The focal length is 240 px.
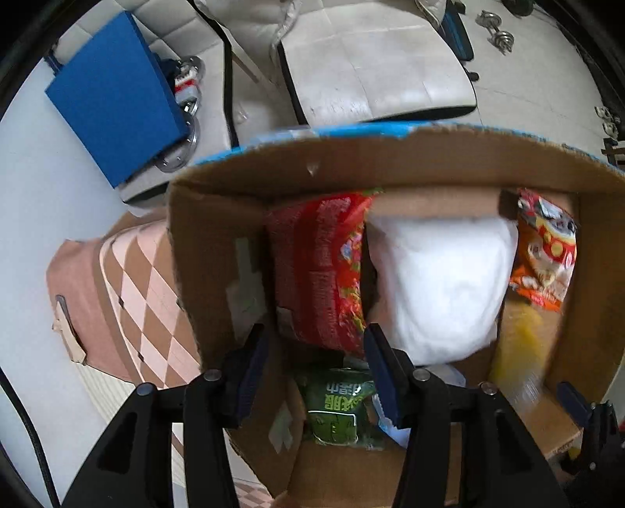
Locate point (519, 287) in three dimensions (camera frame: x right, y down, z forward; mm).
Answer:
(147, 16, 126)

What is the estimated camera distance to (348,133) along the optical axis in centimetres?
5.9

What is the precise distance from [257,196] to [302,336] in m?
0.092

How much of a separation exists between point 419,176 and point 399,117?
40.7 cm

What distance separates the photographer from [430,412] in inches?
2.19

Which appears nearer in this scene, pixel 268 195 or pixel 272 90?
pixel 268 195

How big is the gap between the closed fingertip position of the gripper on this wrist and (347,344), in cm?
2.4

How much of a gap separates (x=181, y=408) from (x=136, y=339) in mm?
270

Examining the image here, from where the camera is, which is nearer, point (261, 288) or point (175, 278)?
point (175, 278)

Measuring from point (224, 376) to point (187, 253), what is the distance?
5.0 cm

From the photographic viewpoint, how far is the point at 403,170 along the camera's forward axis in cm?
10.6

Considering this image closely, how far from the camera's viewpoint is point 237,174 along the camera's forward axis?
0.084 m

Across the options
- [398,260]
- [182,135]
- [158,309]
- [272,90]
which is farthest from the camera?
[272,90]

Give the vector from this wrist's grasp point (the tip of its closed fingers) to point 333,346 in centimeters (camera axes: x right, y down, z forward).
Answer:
(1.1, 1.6, 1.2)

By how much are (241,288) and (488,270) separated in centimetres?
14.4

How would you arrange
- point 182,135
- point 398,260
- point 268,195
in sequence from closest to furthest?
point 398,260 < point 268,195 < point 182,135

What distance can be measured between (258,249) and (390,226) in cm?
8.2

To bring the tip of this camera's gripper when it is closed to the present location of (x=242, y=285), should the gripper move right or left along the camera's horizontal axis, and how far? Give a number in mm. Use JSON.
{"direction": "left", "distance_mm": 41}

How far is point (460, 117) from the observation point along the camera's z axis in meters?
0.403

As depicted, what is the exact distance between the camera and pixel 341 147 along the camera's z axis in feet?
0.226

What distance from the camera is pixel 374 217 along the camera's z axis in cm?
13.0

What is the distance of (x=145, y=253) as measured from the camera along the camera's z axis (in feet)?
0.691

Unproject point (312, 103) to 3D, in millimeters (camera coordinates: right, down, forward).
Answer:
(-6, -336, 419)

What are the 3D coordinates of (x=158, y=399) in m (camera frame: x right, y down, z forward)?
(-0.056, 0.048, 0.062)

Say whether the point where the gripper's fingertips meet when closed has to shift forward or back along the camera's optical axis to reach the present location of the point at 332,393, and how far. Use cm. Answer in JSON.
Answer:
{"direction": "forward", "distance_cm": 2.2}

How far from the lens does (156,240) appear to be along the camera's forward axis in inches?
8.09

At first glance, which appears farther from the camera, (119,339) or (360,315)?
(119,339)
